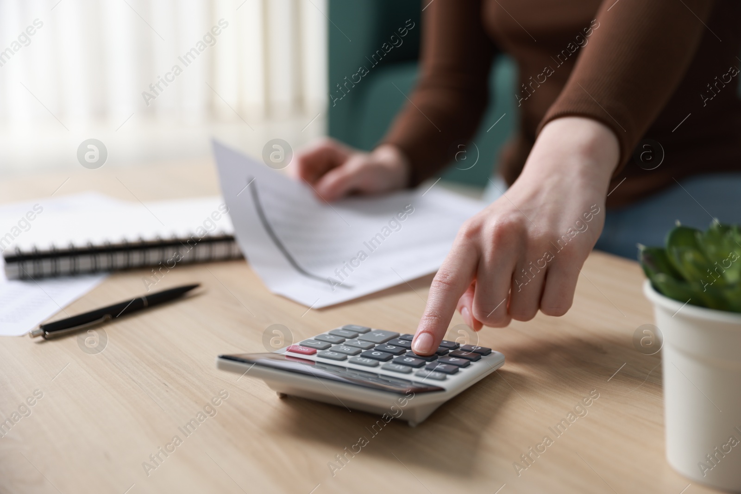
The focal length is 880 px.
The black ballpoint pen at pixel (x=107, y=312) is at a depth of 522 mm.
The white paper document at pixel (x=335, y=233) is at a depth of 683 mm.
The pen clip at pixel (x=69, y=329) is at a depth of 505 mm.
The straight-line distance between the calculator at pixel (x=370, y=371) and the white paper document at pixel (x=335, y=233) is 263 mm.
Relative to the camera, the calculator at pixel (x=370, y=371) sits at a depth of 431 mm.
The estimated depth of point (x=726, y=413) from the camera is 364 mm.
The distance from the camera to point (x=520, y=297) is 486 mm.
